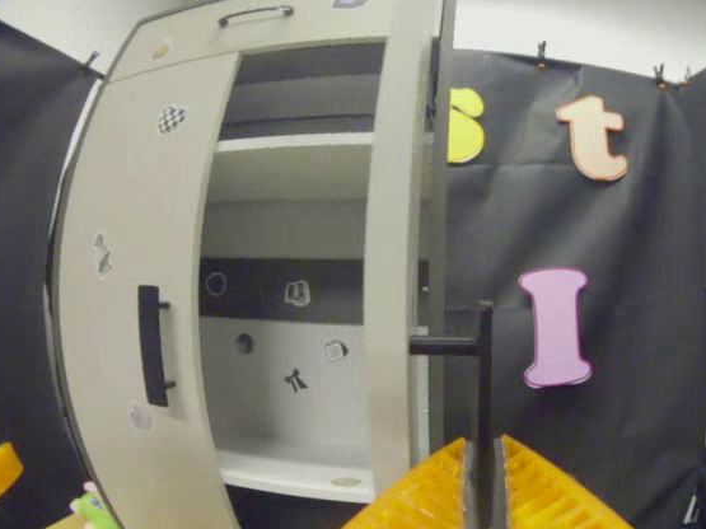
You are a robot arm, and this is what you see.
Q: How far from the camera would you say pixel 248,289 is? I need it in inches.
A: 29.1 in
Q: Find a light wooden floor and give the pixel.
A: There isn't a light wooden floor in this view.
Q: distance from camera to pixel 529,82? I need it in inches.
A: 38.2 in
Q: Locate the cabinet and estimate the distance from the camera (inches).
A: 284,275, 28.6 in
